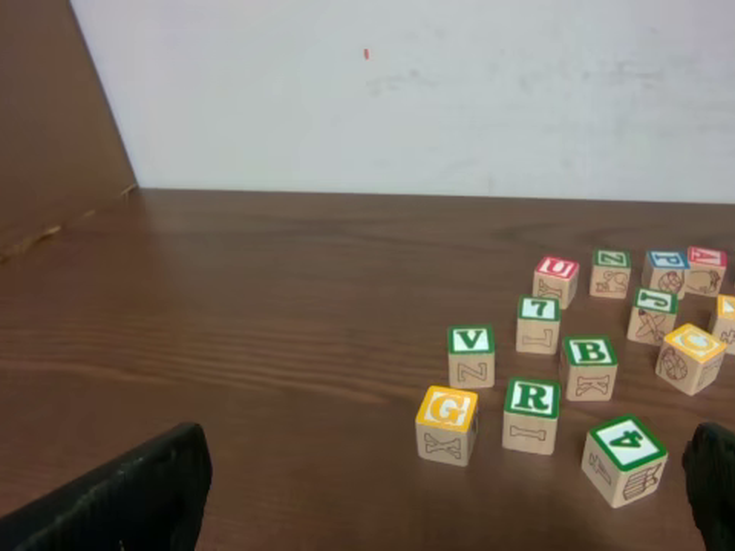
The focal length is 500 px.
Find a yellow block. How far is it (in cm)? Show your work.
Pixel: (447, 407)
Opposite edges: (421, 402), (474, 414)
Apparent size = √((474 − 421)² + (414 − 402)²) = 54 px
Physical size ≈ 3.1 cm
Distance from the camera = focal length × physical size ÷ apparent size = 500 × 3.1 ÷ 54 = 28.7 cm
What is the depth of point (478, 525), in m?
0.26
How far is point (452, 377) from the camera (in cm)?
33.4
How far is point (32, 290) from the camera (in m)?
0.47
